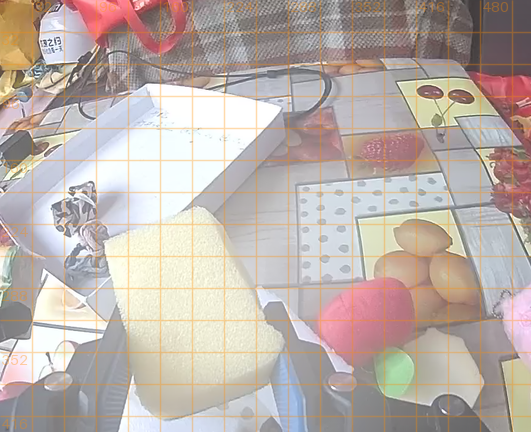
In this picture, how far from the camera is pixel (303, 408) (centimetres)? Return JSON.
{"estimate_cm": 7.3}
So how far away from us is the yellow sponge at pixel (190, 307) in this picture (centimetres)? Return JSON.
{"estimate_cm": 10.6}
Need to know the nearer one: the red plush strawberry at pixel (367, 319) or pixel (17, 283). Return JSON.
{"estimate": "pixel (17, 283)"}
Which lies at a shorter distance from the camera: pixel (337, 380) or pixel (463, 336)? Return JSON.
{"estimate": "pixel (337, 380)"}
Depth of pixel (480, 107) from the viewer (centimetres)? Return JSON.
{"estimate_cm": 43.8}
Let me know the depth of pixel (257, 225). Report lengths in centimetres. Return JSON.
{"estimate_cm": 36.4}
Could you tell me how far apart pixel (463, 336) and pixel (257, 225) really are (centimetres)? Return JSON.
{"estimate_cm": 21.4}
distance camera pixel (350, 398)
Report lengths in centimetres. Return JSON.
{"estimate_cm": 7.3}
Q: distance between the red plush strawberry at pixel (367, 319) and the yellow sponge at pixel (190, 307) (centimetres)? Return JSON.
{"estimate_cm": 14.4}
